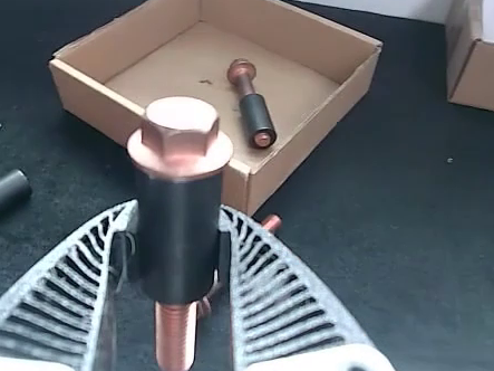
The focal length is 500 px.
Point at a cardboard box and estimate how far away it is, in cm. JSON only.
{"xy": [175, 45], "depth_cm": 41.1}
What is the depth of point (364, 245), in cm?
27.1
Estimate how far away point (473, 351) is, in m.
0.230
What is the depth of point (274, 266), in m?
0.105
